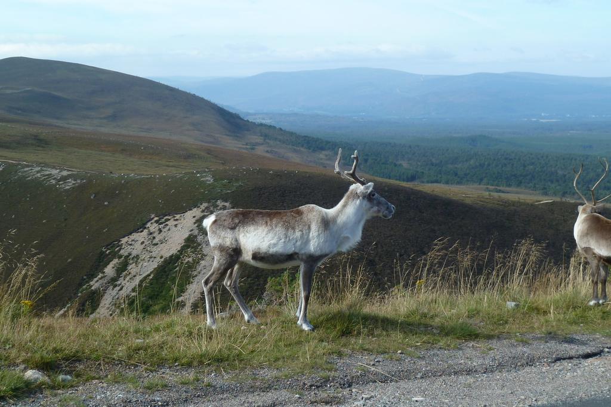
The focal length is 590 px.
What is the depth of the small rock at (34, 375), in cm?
668.8
